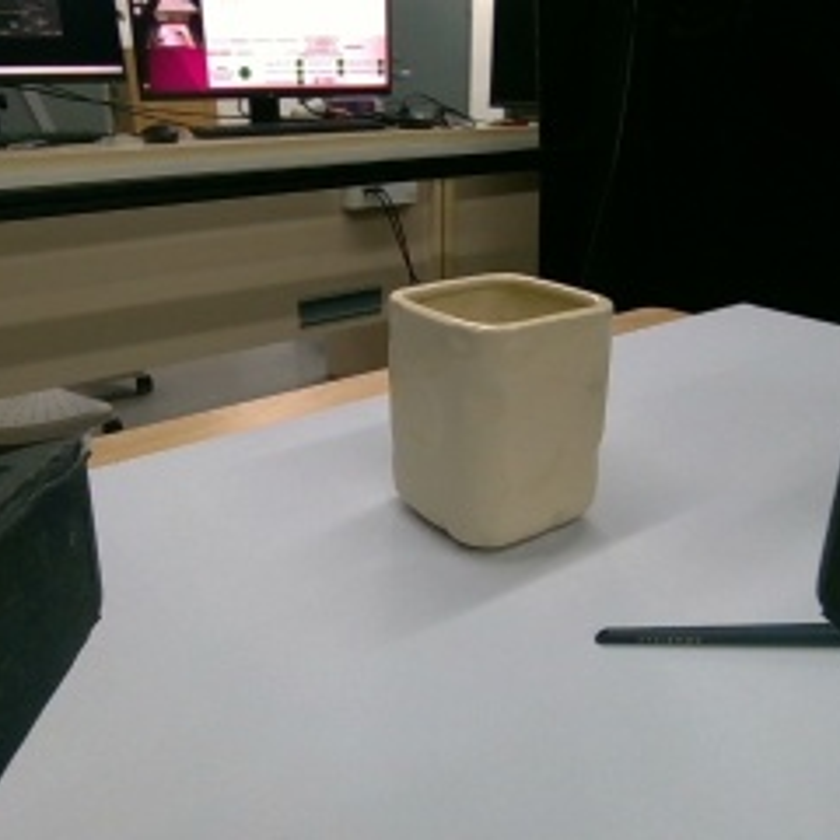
the cup distance from viewpoint - 31.2 cm
the cup est. width - 9.6 cm
distance camera to the desk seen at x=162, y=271 - 145.9 cm
